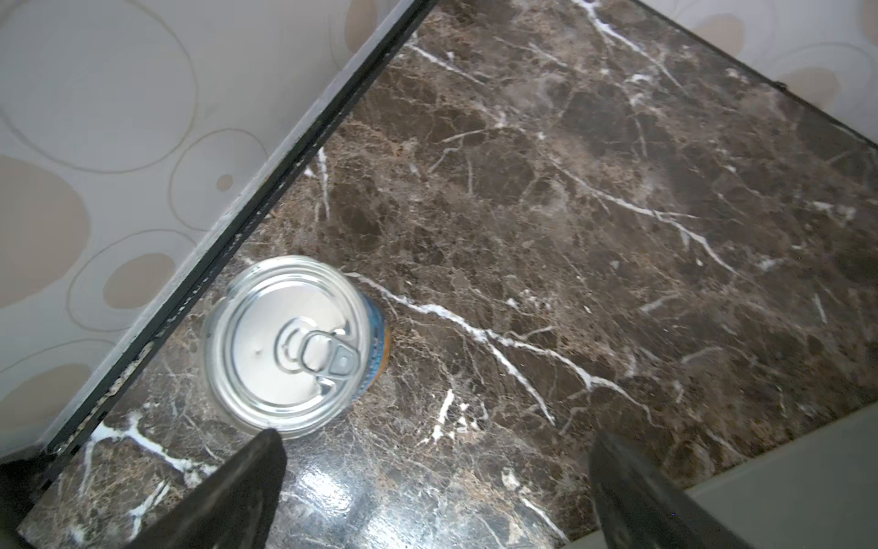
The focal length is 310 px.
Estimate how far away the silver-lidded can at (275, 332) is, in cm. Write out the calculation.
Actual size ≈ 8.5 cm
Edges: (231, 283), (344, 409)
Size in the image = √((344 - 231)² + (409 - 283)²) = 169 px
Depth = focal length · actual size / size in the image = 310 · 8.5 / 169 = 15.6 cm
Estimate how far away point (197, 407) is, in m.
0.251
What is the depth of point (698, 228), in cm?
29.9
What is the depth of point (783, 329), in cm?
28.4
